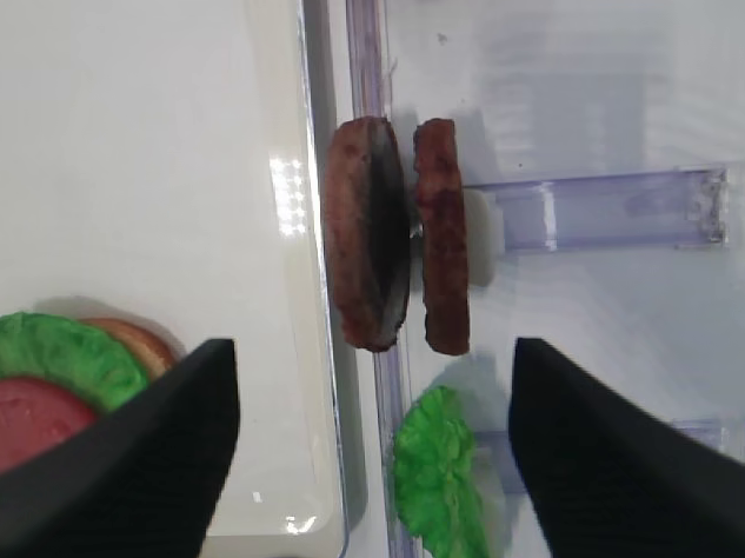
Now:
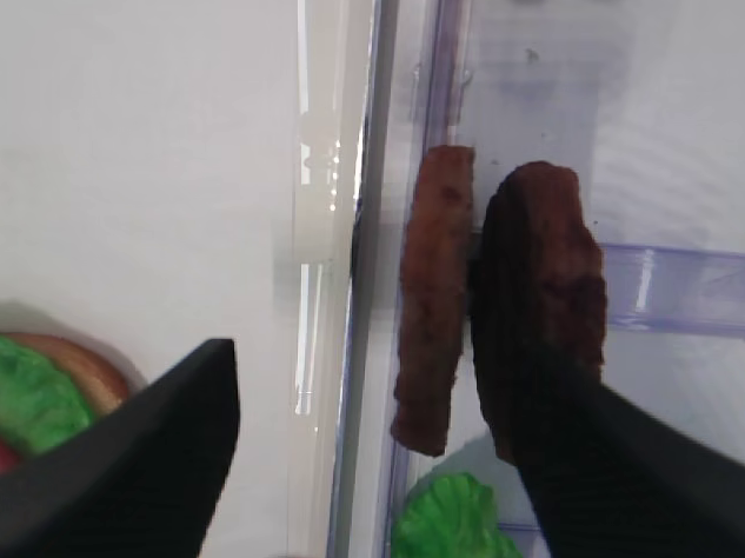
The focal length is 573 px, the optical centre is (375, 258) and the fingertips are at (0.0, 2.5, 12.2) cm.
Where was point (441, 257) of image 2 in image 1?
[343, 194]
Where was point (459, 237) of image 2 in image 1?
[356, 178]
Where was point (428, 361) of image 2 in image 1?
[346, 272]
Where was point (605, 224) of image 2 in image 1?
[528, 166]
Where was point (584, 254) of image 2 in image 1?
[445, 176]
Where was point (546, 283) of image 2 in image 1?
[418, 200]
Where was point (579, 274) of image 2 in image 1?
[439, 190]
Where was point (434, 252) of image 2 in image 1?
[338, 191]
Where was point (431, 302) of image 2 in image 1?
[339, 227]
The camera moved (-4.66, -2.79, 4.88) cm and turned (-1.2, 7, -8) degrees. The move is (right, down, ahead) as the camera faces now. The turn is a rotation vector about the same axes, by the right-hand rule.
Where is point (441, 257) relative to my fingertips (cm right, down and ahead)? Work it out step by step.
Match in image 1: (343, 194)
Lens distortion: small
With the camera's turn undone = (343, 194) rotated by (1.2, -7, 8) degrees = (282, 172)
Disparity in x = 282 - 441 = -159 px
Pixels from centre = 282 - 375 = -93 px
Depth = (focal length · move right - pixels from centre · move ahead) / disparity = (573 · (-4.66) - (-93) · 4.88) / (-159) = (-2670.18 - (-453.84)) / (-159) = -2216.34 / (-159) = 13.9 cm
Right of the camera = (x - centre x) · depth / focal length = (441 - 375) · 13.9 / 573 = 1.6 cm
Down from the camera = (y - centre y) · depth / focal length = (257 - 258) · 13.9 / 573 = 0.0 cm
Offset = (right, down, depth) - fingertips = (1.6, 0.0, 13.9) - (0.0, 2.5, 12.2) = (1.6, -2.5, 1.7) cm
Is that point where the fingertips would close? no
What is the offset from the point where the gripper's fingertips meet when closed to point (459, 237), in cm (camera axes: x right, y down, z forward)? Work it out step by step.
Match in image 1: (356, 178)
Lens distortion: small
With the camera's turn undone = (356, 178) rotated by (1.2, -7, 8) degrees = (298, 158)
Disparity in x = 298 - 459 = -161 px
Pixels from centre = 298 - 375 = -77 px
Depth = (focal length · move right - pixels from centre · move ahead) / disparity = (573 · (-4.66) - (-77) · 4.88) / (-161) = (-2670.18 - (-375.76)) / (-161) = -2294.42 / (-161) = 14.3 cm
Right of the camera = (x - centre x) · depth / focal length = (459 - 375) · 14.3 / 573 = 2.1 cm
Down from the camera = (y - centre y) · depth / focal length = (237 - 258) · 14.3 / 573 = -0.5 cm
Offset = (right, down, depth) - fingertips = (2.1, -0.5, 14.3) - (0.0, 2.5, 12.2) = (2.1, -3.0, 2.1) cm
Is that point where the fingertips would close? no
